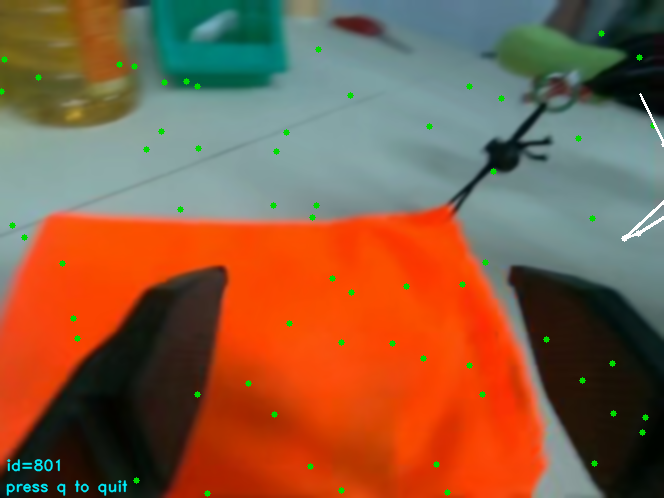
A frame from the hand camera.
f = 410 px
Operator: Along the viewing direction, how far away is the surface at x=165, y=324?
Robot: 67 millimetres
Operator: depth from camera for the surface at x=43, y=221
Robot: 228 millimetres
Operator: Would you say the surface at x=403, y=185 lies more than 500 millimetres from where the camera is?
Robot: No
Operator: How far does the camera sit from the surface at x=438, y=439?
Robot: 160 millimetres
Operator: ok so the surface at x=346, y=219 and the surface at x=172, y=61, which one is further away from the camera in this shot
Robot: The surface at x=172, y=61
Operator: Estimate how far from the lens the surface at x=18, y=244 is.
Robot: 213 millimetres
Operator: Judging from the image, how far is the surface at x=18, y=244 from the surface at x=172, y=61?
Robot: 218 millimetres
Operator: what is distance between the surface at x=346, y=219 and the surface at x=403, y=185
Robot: 66 millimetres
